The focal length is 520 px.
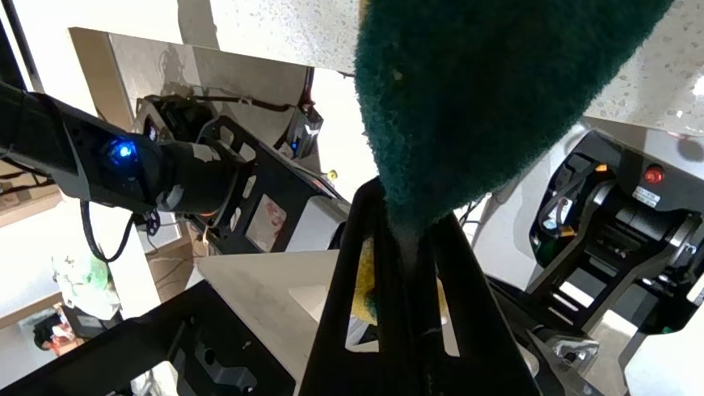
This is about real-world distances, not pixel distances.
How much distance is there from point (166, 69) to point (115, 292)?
149.1 centimetres

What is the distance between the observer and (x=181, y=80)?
2551 mm

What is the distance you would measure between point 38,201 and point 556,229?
114.82 inches

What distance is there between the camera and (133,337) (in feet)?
0.903

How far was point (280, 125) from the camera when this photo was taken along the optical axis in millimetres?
2047

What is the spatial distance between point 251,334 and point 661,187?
0.813 meters

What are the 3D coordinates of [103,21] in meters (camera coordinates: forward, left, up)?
(0.780, 0.372, 0.264)

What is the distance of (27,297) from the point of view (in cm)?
291.7

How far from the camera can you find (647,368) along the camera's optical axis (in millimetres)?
985

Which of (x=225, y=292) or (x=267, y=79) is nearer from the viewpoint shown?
(x=225, y=292)

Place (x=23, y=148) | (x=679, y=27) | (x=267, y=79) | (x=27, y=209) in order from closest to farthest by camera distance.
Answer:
(x=679, y=27)
(x=23, y=148)
(x=267, y=79)
(x=27, y=209)

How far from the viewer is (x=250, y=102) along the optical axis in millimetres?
2150

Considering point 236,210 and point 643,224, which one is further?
point 643,224

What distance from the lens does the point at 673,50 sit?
0.239 m

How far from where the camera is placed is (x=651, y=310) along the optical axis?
1012 millimetres

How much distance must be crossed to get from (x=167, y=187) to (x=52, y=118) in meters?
0.137

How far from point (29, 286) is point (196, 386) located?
321.9 centimetres

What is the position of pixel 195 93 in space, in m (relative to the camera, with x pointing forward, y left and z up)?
(2.457, 0.740, 0.493)

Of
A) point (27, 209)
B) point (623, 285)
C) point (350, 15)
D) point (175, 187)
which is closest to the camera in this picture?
point (350, 15)

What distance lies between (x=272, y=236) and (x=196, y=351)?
0.332 meters

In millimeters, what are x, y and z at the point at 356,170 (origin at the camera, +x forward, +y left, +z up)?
(1831, -12, 99)

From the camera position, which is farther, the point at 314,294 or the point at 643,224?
the point at 643,224

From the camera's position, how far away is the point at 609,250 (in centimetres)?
94.8
